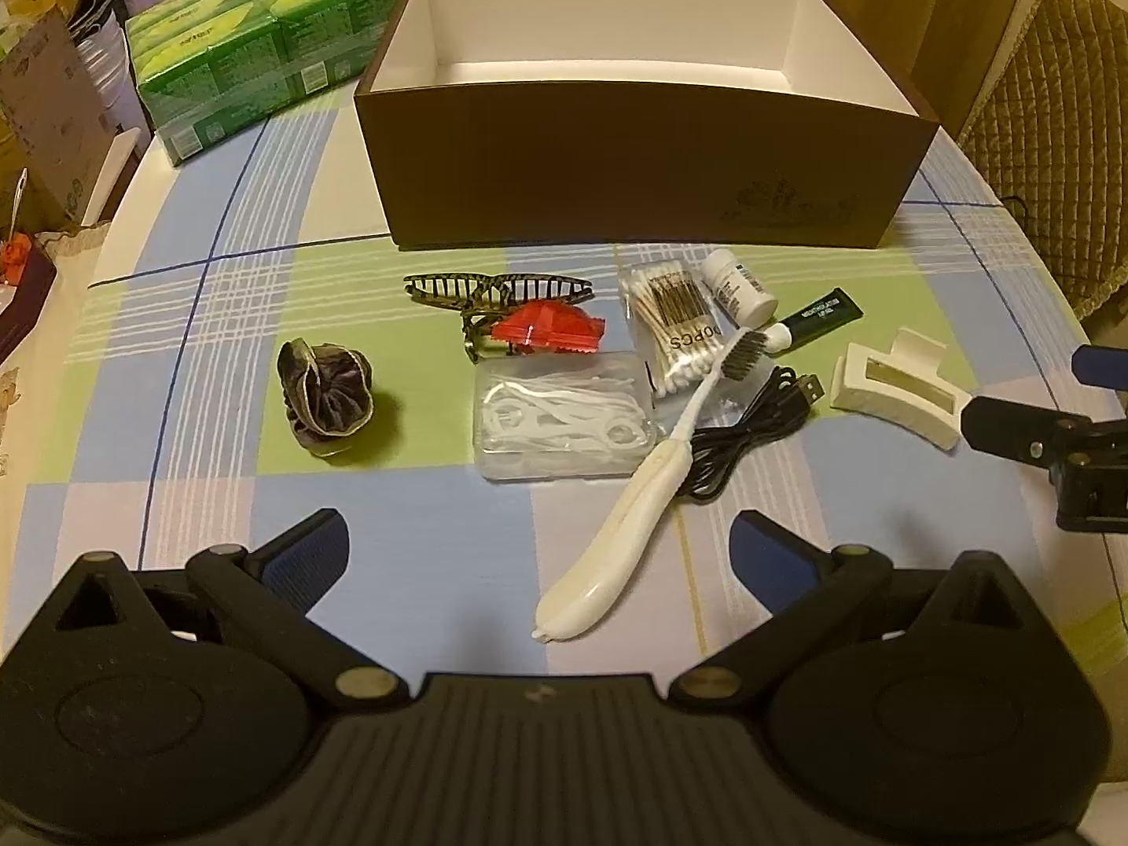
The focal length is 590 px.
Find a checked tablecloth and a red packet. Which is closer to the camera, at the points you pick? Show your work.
Checked tablecloth: at (200, 359), depth ≈ 31.8 cm
Red packet: at (550, 328), depth ≈ 28.1 cm
Compare the depths: 28.1 < 31.8
Closer to the camera: red packet
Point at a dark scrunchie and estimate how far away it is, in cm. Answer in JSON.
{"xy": [326, 396], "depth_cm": 26.4}
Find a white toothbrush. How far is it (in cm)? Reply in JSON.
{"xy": [633, 501], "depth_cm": 24.6}
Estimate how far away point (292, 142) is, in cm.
44.2
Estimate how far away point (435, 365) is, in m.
0.32
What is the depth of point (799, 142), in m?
0.27
